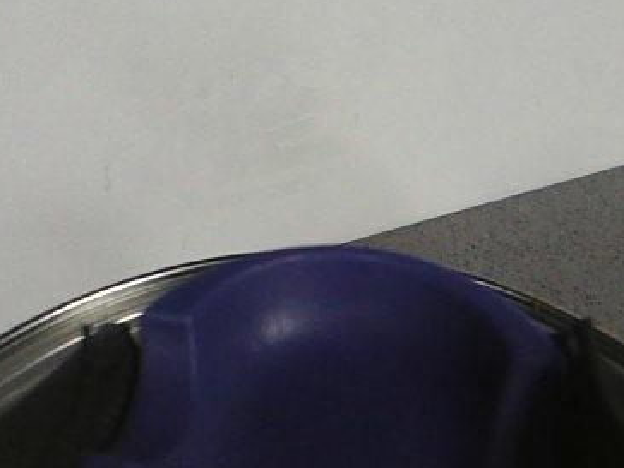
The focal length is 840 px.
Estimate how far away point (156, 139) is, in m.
0.38
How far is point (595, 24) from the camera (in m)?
0.47
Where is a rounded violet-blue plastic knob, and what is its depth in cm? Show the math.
Location: (338, 429)
Edge pixels: (126, 420), (558, 420)
Span in the image = 558 − 126 = 432 px
True span ≈ 5.3 cm
Distance = focal length × true span ÷ span in the image = 840 × 5.3 ÷ 432 = 10.3 cm
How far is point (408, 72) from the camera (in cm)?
42.5
